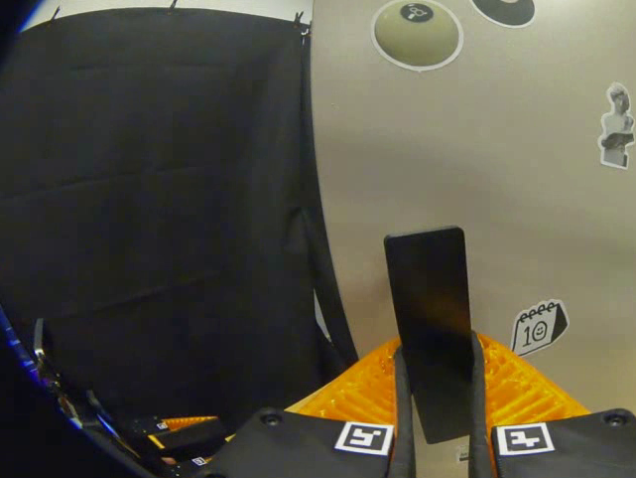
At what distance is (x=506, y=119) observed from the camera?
0.128m

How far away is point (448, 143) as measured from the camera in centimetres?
13.4

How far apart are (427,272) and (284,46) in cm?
102.2

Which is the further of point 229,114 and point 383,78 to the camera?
point 229,114

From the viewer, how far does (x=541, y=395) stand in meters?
0.073

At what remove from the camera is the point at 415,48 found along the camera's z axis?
0.415 feet

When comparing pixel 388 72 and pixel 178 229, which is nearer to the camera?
pixel 388 72

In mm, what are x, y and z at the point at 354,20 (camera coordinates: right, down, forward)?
(6, -125, 128)

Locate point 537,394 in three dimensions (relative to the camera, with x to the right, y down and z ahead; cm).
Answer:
(6.3, 6.1, 7.4)

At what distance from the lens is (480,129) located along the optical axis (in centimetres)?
13.1

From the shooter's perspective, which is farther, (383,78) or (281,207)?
(281,207)

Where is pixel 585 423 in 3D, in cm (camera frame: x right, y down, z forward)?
(5.9, 5.9, 4.7)

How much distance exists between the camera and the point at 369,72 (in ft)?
0.438

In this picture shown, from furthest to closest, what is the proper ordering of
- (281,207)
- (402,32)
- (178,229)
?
(281,207) → (178,229) → (402,32)

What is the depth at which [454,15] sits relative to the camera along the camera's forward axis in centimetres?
12.0

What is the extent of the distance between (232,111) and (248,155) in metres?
0.143

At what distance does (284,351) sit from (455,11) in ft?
2.604

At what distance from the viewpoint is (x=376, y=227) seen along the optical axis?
0.146 metres

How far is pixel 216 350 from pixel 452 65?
0.786 m

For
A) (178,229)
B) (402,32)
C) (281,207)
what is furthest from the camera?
(281,207)

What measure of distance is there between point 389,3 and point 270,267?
730 millimetres

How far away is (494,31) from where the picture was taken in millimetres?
118

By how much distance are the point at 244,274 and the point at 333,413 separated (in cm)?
71.2
